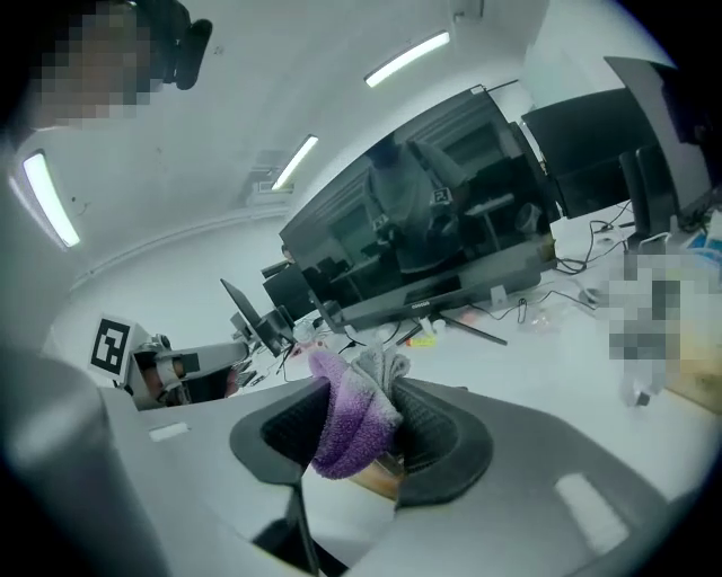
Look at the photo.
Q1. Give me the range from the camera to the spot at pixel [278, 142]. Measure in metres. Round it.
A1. Roughly 2.2 m.

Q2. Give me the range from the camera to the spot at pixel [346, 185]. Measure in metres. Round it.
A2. Roughly 0.3 m.

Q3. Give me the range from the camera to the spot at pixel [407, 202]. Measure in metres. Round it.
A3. Roughly 0.3 m.

